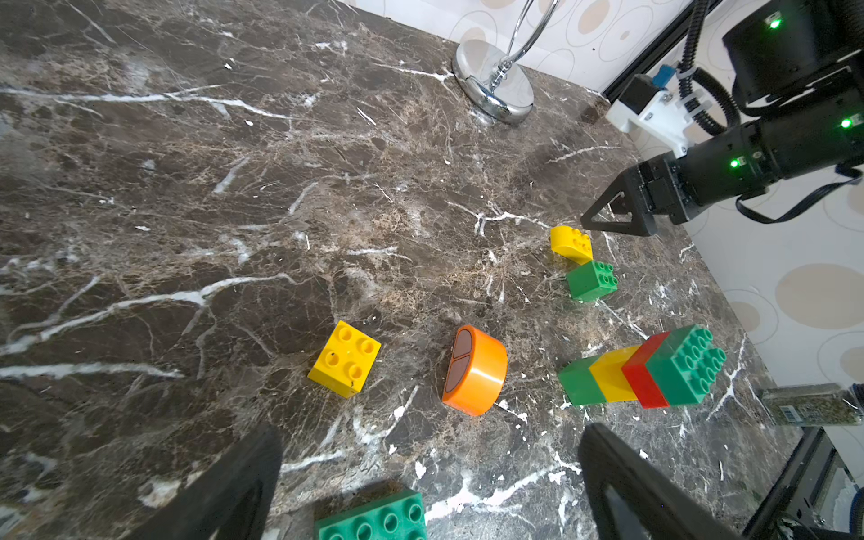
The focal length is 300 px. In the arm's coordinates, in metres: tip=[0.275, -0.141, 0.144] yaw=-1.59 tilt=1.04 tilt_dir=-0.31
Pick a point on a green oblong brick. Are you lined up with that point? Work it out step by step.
Green oblong brick: at (374, 516)
Going straight down, the gripper lands at: (340, 445)
Error right in the picture ≈ 0.022 m
Error up in the picture ≈ -0.035 m
Picture right, in the arm's axes = (cos(yaw), sin(yaw)) = (cos(-1.59), sin(-1.59)) = (-0.019, -1.000)
Picture up, in the arm's axes = (-sin(yaw), cos(yaw)) = (1.000, -0.019)
Move = error right * picture right + error up * picture up = 0.022 * (-0.019, -1.000) + (-0.035) * (1.000, -0.019) = (-0.035, -0.021) m
Goal = tip + move = (0.275, -0.141) + (-0.035, -0.021) = (0.240, -0.162) m
Length of the move = sqrt((-0.035)^2 + (-0.021)^2) = 0.041 m
Lined up (within 0.02 m)? 0.041 >= 0.02, so no
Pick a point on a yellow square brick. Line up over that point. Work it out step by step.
Yellow square brick: at (344, 357)
Going straight down, the gripper lands at: (340, 445)
Error right in the picture ≈ -0.011 m
Error up in the picture ≈ 0.045 m
Picture right, in the arm's axes = (cos(yaw), sin(yaw)) = (cos(-1.59), sin(-1.59)) = (-0.019, -1.000)
Picture up, in the arm's axes = (-sin(yaw), cos(yaw)) = (1.000, -0.019)
Move = error right * picture right + error up * picture up = -0.011 * (-0.019, -1.000) + 0.045 * (1.000, -0.019) = (0.045, 0.010) m
Goal = tip + move = (0.275, -0.141) + (0.045, 0.010) = (0.320, -0.131) m
Length of the move = sqrt(0.045^2 + 0.010^2) = 0.046 m
Lined up to begin with (within 0.02 m)? 0.046 >= 0.02, so no
